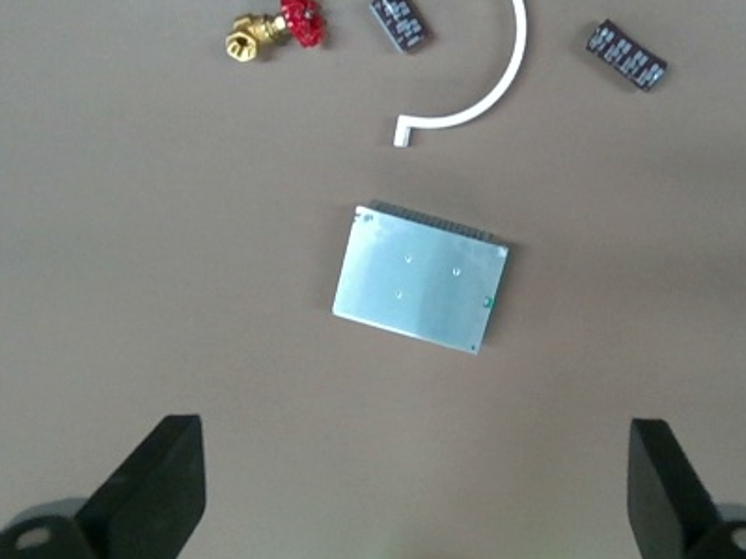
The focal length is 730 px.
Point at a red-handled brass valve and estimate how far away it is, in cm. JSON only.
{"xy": [299, 19], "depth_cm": 56.8}
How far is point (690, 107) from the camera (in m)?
0.600
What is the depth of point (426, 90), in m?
0.613
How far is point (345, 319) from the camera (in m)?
0.656
